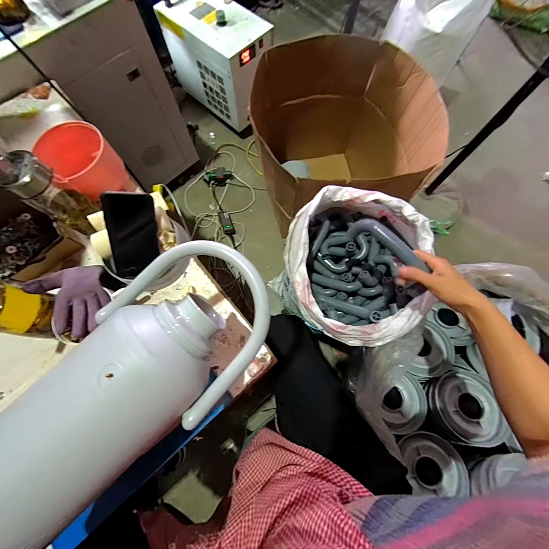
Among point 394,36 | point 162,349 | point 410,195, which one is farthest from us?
point 394,36

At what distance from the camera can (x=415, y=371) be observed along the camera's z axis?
705 millimetres

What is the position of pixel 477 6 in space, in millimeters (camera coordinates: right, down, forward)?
(848, -1118, 1033)

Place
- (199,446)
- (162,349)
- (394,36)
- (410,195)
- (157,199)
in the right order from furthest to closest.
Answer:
1. (394,36)
2. (199,446)
3. (410,195)
4. (157,199)
5. (162,349)

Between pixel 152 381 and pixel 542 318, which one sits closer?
pixel 152 381

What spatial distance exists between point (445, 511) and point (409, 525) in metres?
0.041

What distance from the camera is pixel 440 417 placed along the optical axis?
65.5cm

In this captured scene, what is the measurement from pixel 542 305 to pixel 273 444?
765mm

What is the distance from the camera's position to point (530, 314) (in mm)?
674

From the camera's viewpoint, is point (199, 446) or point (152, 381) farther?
point (199, 446)

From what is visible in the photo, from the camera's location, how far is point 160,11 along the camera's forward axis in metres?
1.132

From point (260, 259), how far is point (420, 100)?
2.910ft

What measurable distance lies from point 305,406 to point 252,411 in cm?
60.6

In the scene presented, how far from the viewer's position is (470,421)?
63.0 centimetres

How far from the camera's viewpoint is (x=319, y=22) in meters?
1.973

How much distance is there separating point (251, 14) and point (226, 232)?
37.90 inches

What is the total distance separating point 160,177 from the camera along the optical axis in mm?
1213

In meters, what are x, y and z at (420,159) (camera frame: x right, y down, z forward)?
(0.542, -0.426, 0.918)

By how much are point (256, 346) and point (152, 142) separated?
1137 mm

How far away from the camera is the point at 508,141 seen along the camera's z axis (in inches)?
52.49

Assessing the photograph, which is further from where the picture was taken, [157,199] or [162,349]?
[157,199]

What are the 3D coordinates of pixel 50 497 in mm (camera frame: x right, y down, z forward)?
(-242, 241, 268)

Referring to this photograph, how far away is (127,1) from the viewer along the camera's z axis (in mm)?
726
